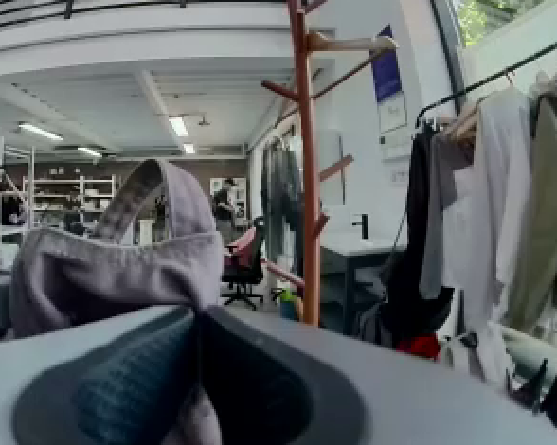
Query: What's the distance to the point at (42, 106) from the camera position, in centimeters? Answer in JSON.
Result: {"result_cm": 294.6}
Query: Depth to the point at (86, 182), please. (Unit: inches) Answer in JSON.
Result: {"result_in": 153.9}
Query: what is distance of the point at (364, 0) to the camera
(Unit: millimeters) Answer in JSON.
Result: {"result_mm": 1738}
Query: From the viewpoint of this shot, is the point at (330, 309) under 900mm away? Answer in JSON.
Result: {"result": false}
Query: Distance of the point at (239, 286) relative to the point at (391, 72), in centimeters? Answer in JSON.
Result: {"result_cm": 302.6}
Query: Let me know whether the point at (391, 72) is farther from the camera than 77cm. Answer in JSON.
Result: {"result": true}
